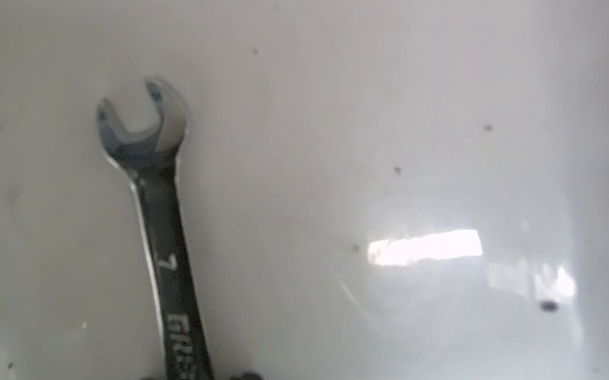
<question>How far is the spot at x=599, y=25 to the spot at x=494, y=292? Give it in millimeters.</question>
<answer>Just about 42 mm.</answer>
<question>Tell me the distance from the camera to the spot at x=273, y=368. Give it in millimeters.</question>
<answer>Maybe 94 mm.</answer>
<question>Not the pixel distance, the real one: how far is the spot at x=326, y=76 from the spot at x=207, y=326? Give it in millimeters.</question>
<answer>Close to 44 mm.</answer>
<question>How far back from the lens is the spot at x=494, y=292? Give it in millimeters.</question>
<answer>94 mm, roughly.</answer>
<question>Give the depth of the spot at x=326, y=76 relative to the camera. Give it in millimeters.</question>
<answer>77 mm, roughly.</answer>
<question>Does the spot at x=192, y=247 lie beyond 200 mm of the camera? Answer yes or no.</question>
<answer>no</answer>
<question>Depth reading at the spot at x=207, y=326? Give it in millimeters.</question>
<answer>87 mm from the camera.</answer>
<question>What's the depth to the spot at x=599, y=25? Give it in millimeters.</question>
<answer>About 78 mm.</answer>
